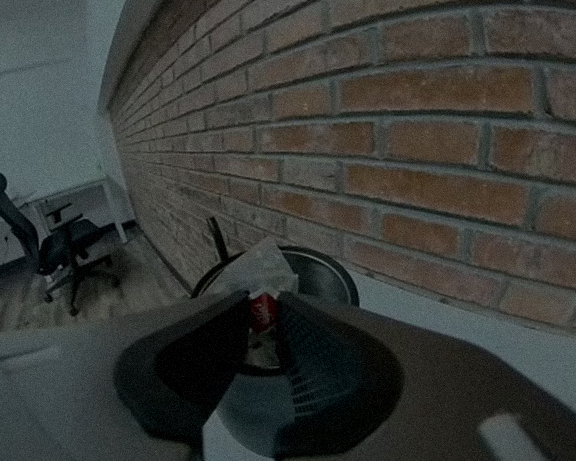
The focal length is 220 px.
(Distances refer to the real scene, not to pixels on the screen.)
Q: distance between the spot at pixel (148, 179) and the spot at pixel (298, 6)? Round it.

116 cm

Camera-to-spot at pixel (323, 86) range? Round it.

24 cm

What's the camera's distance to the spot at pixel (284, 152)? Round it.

33 cm

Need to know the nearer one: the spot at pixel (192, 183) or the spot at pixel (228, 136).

the spot at pixel (228, 136)

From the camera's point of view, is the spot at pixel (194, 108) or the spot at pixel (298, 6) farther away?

the spot at pixel (194, 108)

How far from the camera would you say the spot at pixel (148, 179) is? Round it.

103 cm

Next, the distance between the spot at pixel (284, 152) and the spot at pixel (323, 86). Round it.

12 cm

